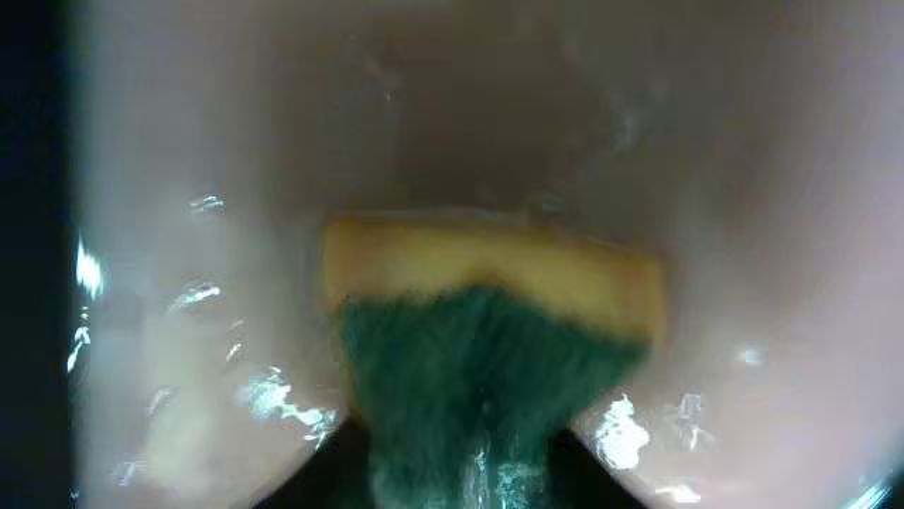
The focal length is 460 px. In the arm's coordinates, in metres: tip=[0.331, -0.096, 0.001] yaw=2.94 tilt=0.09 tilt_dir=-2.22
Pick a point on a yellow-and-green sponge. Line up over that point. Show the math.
Yellow-and-green sponge: pixel (488, 355)
Where the gripper would land: (451, 417)
Offset right in the picture ~ 0.006 m
Offset up in the picture ~ 0.022 m
Picture right, in the arm's axes = (cos(yaw), sin(yaw)) = (cos(2.94), sin(2.94)) = (-0.980, 0.200)
Picture up, in the arm's axes = (-sin(yaw), cos(yaw)) = (-0.200, -0.980)
Move = offset right * picture right + offset up * picture up = 0.006 * (-0.980, 0.200) + 0.022 * (-0.200, -0.980) = (-0.010, -0.020) m
Target = tip + move = (0.331, -0.096) + (-0.010, -0.020) = (0.321, -0.116) m
Length of the move = sqrt((-0.010)**2 + (-0.020)**2) = 0.022 m
Lined up to begin with (within 0.02 m)? 0.022 >= 0.02, so no
